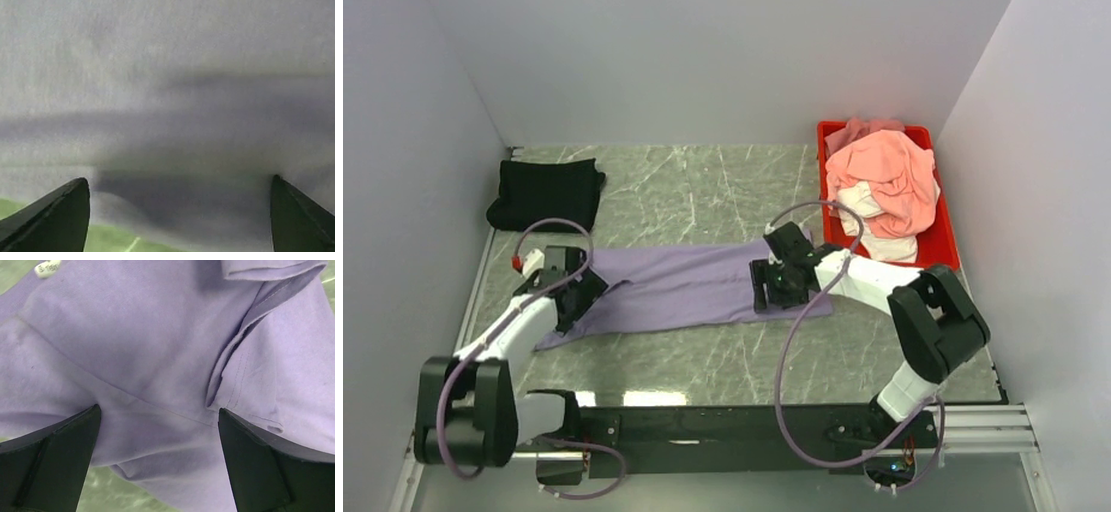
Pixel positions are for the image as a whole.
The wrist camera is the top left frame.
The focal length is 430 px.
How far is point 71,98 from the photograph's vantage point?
153 mm

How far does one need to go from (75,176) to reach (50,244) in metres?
0.059

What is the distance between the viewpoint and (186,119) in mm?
141

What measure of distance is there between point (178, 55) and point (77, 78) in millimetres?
38

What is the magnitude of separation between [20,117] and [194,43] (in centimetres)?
7.3

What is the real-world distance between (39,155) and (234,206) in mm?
76

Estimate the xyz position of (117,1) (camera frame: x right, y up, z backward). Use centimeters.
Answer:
(-1.5, 3.7, -13.2)

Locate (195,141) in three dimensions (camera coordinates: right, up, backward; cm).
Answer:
(0.9, -0.5, -14.3)

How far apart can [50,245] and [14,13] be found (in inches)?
3.07

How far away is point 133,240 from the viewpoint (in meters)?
0.179

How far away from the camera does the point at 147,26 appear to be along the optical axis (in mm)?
132

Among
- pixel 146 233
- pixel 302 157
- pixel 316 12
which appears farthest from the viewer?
pixel 146 233

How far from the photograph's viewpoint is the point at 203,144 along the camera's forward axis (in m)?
0.143

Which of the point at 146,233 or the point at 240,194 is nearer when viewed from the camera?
the point at 240,194

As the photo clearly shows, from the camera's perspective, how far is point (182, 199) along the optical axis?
160 millimetres

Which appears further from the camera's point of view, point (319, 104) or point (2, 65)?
point (2, 65)

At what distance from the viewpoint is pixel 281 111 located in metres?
0.132

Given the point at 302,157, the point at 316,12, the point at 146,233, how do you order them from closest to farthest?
1. the point at 316,12
2. the point at 302,157
3. the point at 146,233

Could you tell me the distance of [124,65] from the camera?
140mm

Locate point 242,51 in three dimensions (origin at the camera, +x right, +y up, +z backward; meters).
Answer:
(0.022, 0.022, -0.127)

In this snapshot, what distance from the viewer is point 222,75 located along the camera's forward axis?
5.22 inches

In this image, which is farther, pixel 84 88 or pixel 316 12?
pixel 84 88
